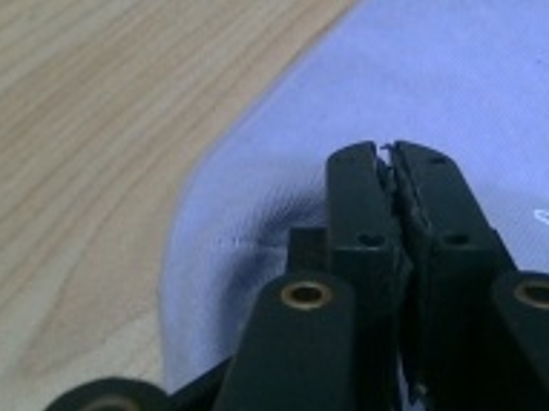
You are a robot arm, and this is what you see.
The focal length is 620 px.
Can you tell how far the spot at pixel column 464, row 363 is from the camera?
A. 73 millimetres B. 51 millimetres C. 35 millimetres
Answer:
A
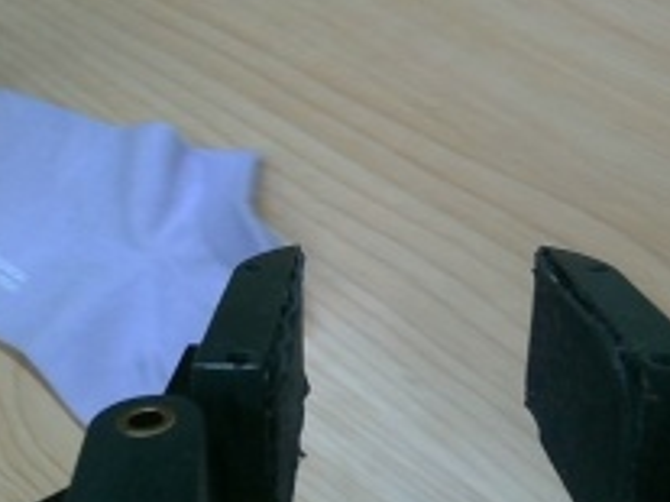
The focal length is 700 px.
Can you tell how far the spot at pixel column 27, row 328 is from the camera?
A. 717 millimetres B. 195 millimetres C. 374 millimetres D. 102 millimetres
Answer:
B
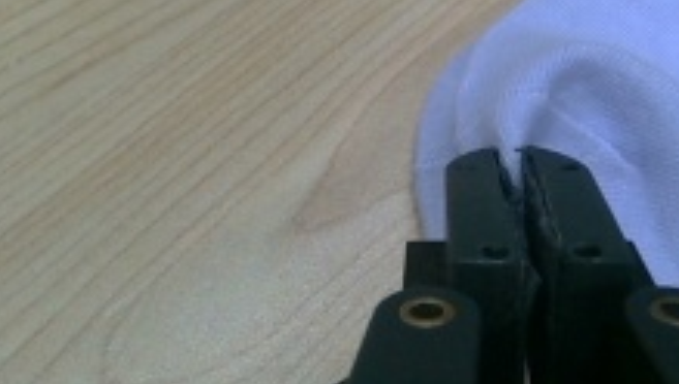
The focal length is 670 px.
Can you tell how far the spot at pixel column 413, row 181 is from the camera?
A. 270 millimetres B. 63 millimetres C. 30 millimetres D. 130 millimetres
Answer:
D
